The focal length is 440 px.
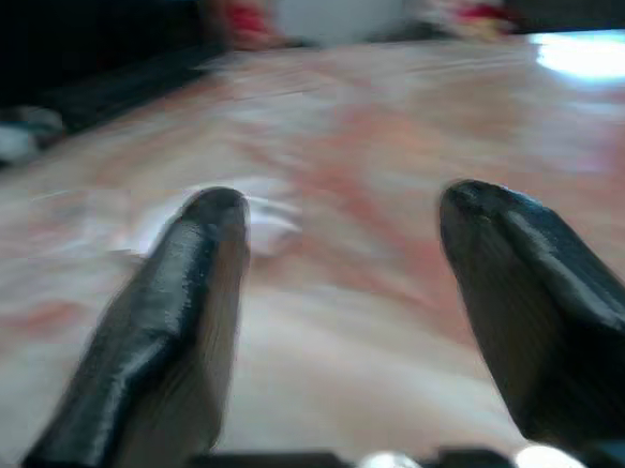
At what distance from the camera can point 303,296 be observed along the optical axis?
9.71 inches

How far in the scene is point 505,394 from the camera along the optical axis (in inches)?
2.98

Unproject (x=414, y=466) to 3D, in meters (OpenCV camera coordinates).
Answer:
(0.013, 0.029, 0.055)

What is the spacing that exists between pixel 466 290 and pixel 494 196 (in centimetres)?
2.0

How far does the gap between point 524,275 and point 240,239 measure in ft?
0.167

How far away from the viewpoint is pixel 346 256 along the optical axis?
27.2 cm

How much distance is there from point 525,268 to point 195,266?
49 mm

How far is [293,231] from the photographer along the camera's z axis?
0.307 meters

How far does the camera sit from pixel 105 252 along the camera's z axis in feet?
1.068

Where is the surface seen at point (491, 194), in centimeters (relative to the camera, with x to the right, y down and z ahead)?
(3.3, -0.7, 8.2)

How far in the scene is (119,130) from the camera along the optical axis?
2.398 ft

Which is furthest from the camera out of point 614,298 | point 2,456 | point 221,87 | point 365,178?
point 221,87

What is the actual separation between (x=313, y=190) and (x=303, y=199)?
1.7cm

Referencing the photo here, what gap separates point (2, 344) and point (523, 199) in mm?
292

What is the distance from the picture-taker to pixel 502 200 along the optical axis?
0.257 feet

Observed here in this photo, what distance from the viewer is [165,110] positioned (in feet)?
2.473

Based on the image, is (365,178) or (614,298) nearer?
(614,298)

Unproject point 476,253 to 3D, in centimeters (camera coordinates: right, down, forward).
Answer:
(3.0, 0.4, 8.1)

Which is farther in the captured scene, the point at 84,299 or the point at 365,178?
the point at 365,178

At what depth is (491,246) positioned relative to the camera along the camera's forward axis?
75 mm

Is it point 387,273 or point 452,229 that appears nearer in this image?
point 452,229

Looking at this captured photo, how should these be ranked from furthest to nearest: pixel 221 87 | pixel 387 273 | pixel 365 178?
pixel 221 87 > pixel 365 178 > pixel 387 273

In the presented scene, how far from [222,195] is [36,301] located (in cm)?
26.5
